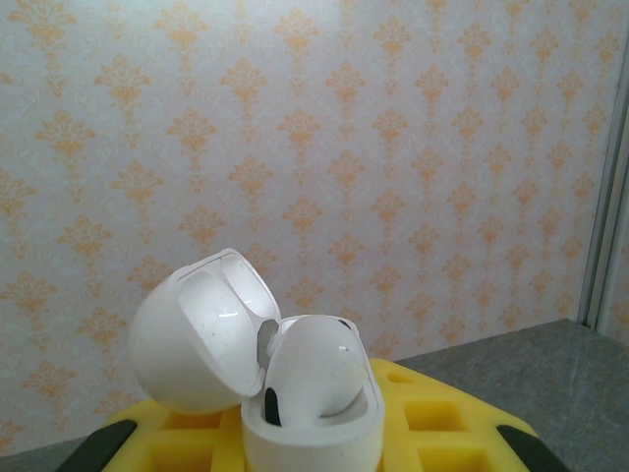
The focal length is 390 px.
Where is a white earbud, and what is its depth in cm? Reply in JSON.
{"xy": [317, 369], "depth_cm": 5.8}
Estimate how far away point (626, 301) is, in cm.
76.3
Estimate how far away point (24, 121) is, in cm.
43.2
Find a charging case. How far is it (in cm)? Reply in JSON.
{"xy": [198, 353], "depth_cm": 5.3}
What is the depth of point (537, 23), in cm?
61.9
